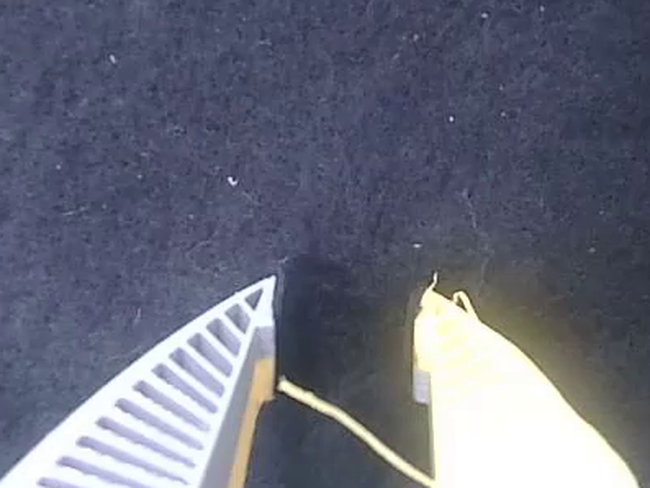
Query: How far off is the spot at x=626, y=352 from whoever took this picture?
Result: 134mm
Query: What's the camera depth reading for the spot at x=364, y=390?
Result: 136mm
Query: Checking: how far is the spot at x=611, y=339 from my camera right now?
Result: 134mm
